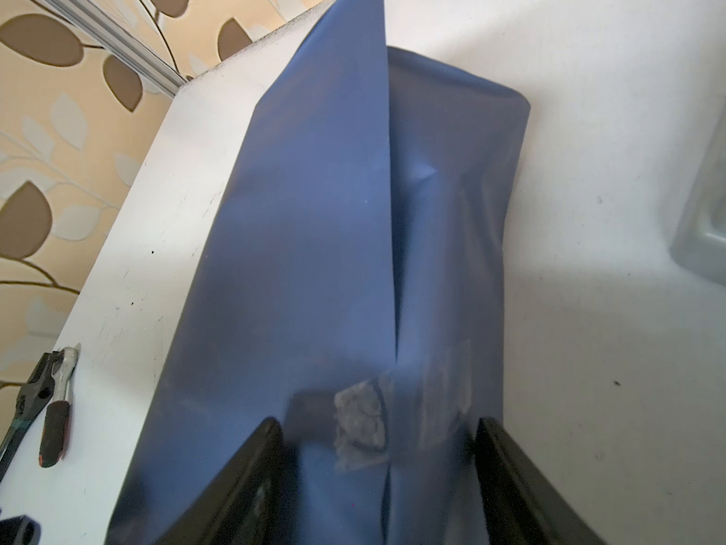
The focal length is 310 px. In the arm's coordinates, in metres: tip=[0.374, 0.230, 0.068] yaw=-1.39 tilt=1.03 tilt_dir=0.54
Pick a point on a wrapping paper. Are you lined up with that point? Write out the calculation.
Wrapping paper: at (340, 329)
Spot straight below the gripper: (377, 437)
Offset right in the image ≈ -0.002 m
Offset up in the image ≈ 0.027 m
Image right, in the arm's axes = (cos(yaw), sin(yaw)) = (cos(-1.39), sin(-1.39)) = (0.180, -0.984)
Image up, in the arm's axes = (-sin(yaw), cos(yaw)) = (0.984, 0.180)
Move = offset right × image right + offset up × image up = -0.002 × (0.180, -0.984) + 0.027 × (0.984, 0.180) = (0.026, 0.007) m
Target = tip + move = (0.374, 0.230) + (0.026, 0.007) = (0.400, 0.237) m
Length of the move = √(0.026² + 0.007²) = 0.027 m
Lined up (within 0.02 m)? 0.027 ≥ 0.02, so no
